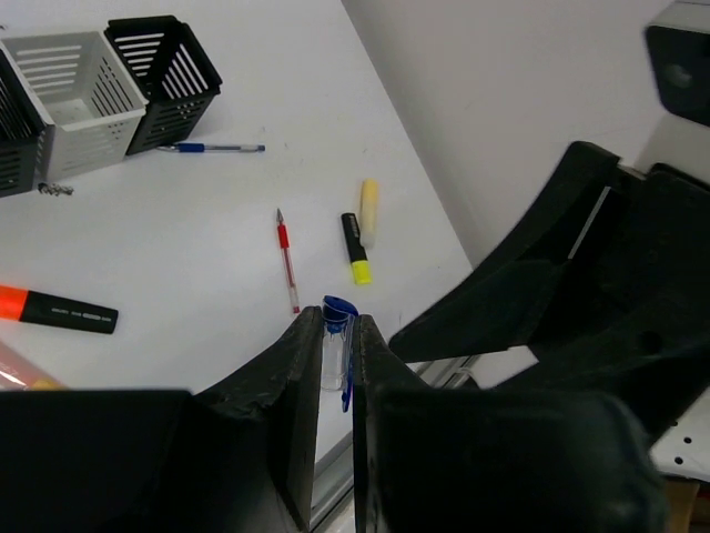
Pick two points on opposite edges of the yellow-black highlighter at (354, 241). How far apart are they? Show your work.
Physical size ~ 10.2 cm
Edge pixels: (348, 213), (364, 283)
Size in the image = sqrt((364 - 348)**2 + (283 - 213)**2) = 72 px
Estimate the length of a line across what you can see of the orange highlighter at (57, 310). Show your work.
Physical size ~ 2.4 cm
Edge pixels: (55, 325), (59, 298)
Size in the image = sqrt((59 - 55)**2 + (325 - 298)**2) = 27 px
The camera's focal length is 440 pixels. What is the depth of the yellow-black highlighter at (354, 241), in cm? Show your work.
Depth = focal length * physical size / size in the image = 440 * 10.2 / 72 = 62.3 cm
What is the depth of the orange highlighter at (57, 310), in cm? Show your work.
Depth = focal length * physical size / size in the image = 440 * 2.4 / 27 = 39.1 cm
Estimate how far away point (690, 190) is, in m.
0.147
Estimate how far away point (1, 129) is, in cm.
38.8
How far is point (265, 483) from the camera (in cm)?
6.1
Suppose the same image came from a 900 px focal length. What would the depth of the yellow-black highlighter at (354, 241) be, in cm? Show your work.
Depth = focal length * physical size / size in the image = 900 * 10.2 / 72 = 127.5 cm
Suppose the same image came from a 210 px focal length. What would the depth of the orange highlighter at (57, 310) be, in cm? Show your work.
Depth = focal length * physical size / size in the image = 210 * 2.4 / 27 = 18.7 cm
